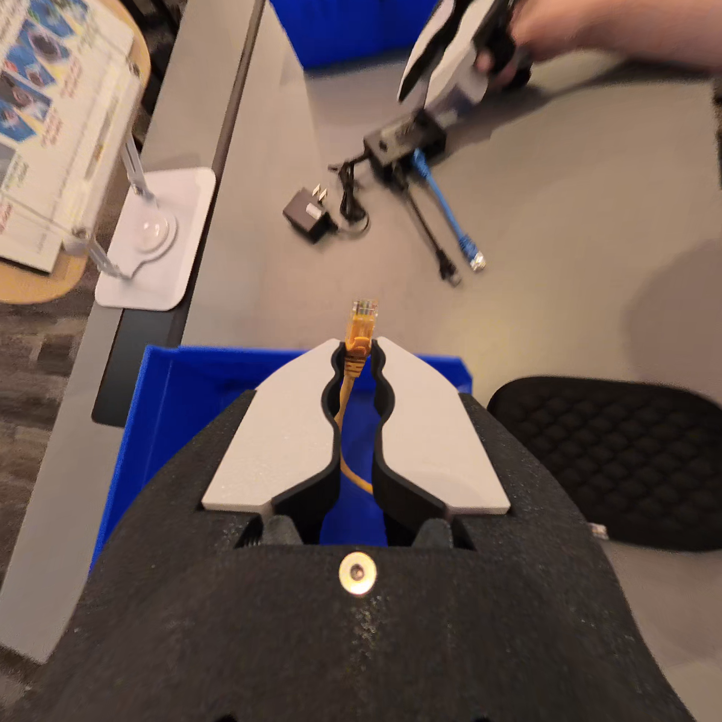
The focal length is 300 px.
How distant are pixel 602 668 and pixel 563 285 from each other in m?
0.332

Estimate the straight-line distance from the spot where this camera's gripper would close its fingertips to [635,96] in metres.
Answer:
0.439

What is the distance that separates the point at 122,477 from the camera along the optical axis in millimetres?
260

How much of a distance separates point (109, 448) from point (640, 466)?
0.571 metres

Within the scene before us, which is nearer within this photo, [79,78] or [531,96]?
[79,78]

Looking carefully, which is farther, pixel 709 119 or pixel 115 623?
pixel 709 119

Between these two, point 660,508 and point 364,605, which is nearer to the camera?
point 364,605

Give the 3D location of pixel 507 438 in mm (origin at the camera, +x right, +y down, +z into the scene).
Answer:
(39, 21, 80)

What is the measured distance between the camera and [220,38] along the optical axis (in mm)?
523

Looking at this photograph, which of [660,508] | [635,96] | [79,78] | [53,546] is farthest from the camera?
[53,546]

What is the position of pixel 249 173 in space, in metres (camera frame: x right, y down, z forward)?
(-0.162, -0.272, 0.439)

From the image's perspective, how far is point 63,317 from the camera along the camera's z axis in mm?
1530

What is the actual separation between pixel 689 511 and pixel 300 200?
0.470m

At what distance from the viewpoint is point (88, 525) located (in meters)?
0.376

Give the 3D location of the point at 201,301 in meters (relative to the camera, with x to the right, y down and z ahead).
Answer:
(-0.216, -0.081, 0.410)

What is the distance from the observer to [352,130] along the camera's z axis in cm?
40.9

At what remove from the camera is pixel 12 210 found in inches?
10.15

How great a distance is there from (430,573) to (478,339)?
0.948ft

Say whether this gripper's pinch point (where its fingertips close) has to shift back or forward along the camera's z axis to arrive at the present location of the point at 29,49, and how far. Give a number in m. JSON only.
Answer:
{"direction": "forward", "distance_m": 0.123}

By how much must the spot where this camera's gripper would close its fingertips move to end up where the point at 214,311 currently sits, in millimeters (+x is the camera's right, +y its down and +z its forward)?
(-193, -58, 257)

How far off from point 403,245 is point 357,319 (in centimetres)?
25.4

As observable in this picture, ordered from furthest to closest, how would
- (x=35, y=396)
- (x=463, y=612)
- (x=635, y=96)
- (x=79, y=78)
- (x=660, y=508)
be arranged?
(x=35, y=396), (x=635, y=96), (x=79, y=78), (x=660, y=508), (x=463, y=612)

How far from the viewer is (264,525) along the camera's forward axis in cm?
6.1

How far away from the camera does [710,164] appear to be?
0.292 m

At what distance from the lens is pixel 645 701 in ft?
0.133

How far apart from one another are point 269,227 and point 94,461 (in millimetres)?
383

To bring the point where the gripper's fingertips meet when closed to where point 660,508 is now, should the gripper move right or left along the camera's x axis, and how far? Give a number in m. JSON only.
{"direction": "right", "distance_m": 0.230}
